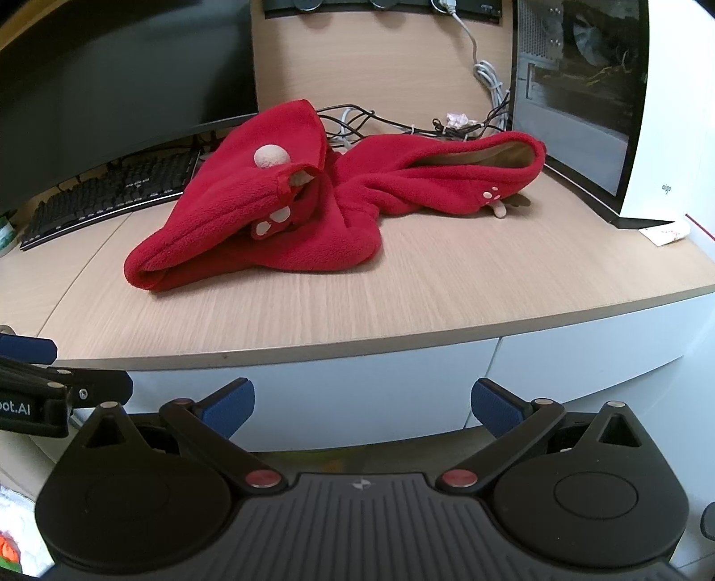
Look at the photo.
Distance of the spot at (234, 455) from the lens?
roughly 6.3 cm
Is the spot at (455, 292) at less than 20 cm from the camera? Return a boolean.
false
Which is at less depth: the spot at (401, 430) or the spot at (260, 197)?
the spot at (260, 197)
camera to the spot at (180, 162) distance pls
roughly 48.9 cm
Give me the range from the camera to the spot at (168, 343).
roughly 23.5 cm
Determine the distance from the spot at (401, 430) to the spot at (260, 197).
roughly 25.4 cm
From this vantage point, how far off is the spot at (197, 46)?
roughly 40.0 cm
